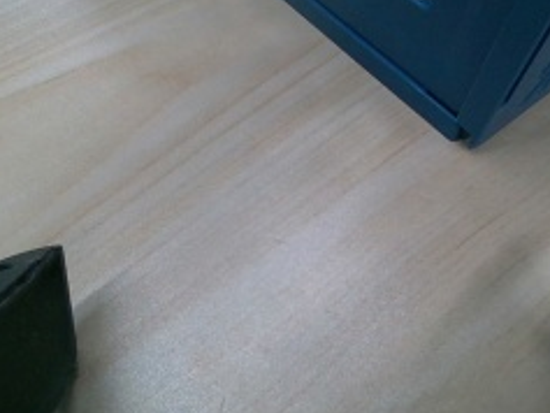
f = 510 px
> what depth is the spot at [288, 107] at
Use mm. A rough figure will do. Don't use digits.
One hundred thirty-three millimetres.
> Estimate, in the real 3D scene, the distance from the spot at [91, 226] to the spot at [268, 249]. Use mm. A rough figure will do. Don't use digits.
Forty-one millimetres.
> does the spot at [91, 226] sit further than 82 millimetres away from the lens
Yes.
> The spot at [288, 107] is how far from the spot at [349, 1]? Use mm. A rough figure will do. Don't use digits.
Thirty-one millimetres.
